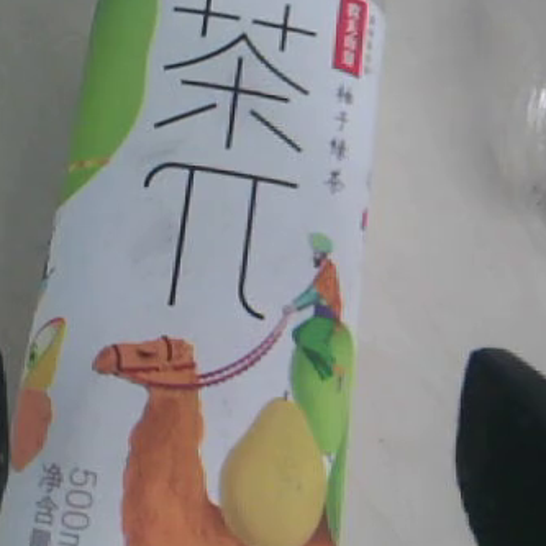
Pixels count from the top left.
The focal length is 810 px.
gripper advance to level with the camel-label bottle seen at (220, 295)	2 centimetres
